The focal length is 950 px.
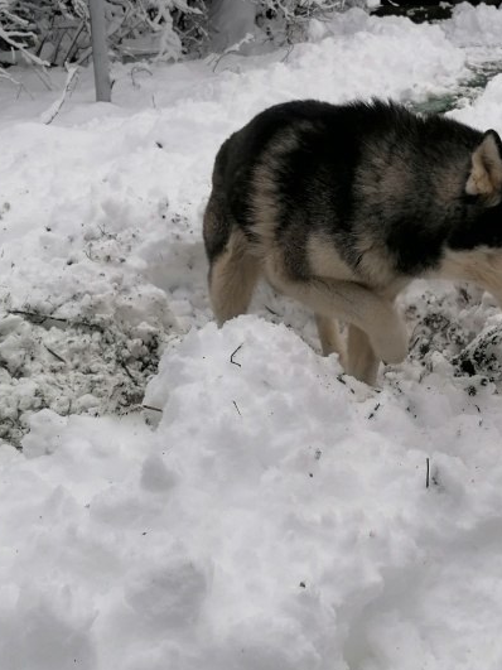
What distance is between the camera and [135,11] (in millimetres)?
10749

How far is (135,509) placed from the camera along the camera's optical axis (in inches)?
113

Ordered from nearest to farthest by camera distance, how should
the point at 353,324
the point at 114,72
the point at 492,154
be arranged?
the point at 492,154
the point at 353,324
the point at 114,72

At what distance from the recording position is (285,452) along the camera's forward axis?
3.18 metres

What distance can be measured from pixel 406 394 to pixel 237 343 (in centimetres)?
78

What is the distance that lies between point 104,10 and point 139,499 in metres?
7.39

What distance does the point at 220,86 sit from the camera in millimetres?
8928

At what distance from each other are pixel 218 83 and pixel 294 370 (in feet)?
20.1

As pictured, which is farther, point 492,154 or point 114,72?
point 114,72

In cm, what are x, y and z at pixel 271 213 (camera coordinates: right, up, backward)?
(9, 51, -400)

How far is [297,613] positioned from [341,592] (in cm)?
18

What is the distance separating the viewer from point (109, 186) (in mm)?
5530

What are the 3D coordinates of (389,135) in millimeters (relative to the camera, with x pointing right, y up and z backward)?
(587, 848, -3944)

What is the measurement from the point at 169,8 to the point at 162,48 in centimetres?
84

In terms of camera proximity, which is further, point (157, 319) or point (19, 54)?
point (19, 54)

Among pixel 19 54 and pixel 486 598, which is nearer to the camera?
pixel 486 598

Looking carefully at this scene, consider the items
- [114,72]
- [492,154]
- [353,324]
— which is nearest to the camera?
[492,154]

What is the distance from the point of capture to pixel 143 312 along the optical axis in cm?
474

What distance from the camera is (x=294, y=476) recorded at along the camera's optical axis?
3088mm

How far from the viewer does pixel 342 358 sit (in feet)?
15.0

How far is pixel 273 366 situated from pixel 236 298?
37.8 inches

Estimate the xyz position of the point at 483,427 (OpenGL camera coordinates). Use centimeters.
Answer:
(92, -36, -373)

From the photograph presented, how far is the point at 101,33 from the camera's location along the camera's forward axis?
30.0 feet
